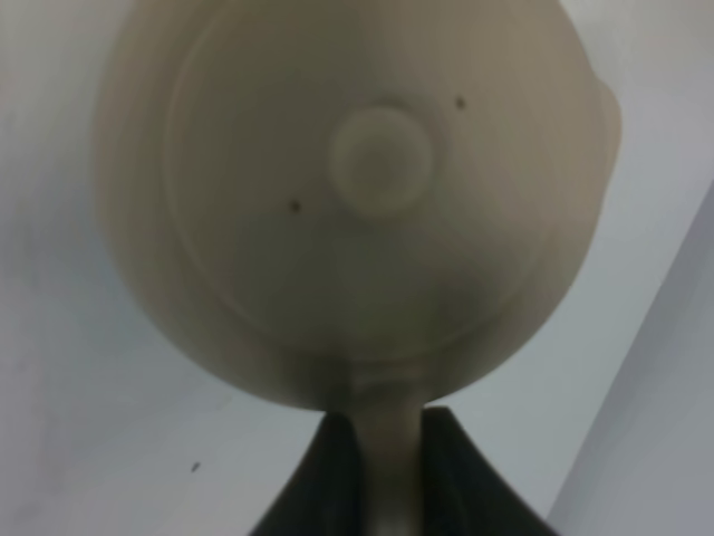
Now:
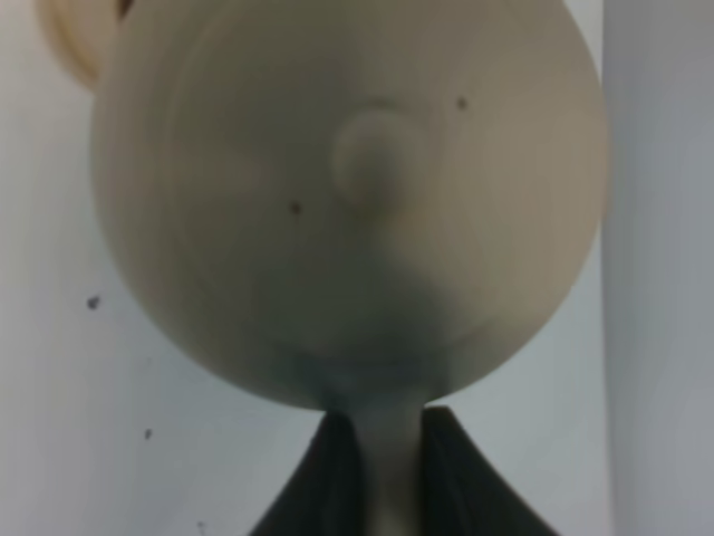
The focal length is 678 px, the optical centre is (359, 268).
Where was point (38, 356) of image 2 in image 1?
[133, 369]
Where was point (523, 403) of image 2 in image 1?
[510, 469]
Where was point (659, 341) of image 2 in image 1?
[642, 439]
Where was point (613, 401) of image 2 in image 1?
[573, 476]
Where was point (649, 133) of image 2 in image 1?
out of view
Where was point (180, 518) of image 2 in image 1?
out of view
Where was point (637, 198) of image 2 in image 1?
[681, 308]
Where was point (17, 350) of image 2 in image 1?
[116, 359]
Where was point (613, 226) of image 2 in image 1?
[646, 325]
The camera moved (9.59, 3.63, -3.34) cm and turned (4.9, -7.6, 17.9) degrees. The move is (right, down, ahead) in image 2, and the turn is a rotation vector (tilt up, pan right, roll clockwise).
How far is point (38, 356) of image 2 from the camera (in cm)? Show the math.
In image 1: (133, 369)
Lens distortion: small
Without the rotation = (133, 369) rotated by (-4.9, 7.6, -17.9) degrees = (274, 475)
Disparity in x = 274 - 38 = 236 px
Pixels from centre = 274 - 359 = -85 px
Depth = (focal length × move right - pixels from centre × move ahead) / disparity = (678 × 9.59 - (-85) × (-3.34)) / 236 = (6502.02 - 283.9) / 236 = 6218.12 / 236 = 26.3 cm
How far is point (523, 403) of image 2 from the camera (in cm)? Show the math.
In image 1: (510, 469)
Lens distortion: small
Without the rotation = (510, 469) rotated by (-4.9, 7.6, -17.9) degrees = (681, 468)
Disparity in x = 681 - 523 = 158 px
Pixels from centre = 681 - 359 = 322 px
Depth = (focal length × move right - pixels from centre × move ahead) / disparity = (678 × 9.59 - 322 × (-3.34)) / 158 = (6502.02 - (-1075.48)) / 158 = 7577.5 / 158 = 48.0 cm
